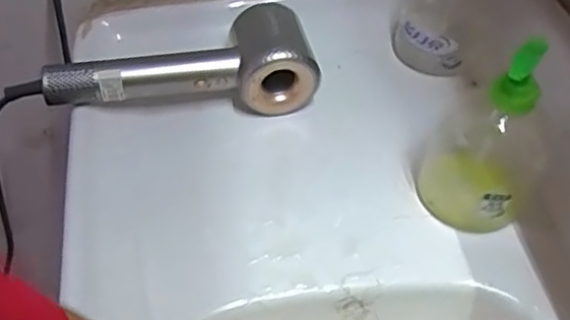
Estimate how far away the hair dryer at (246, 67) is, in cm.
60.6
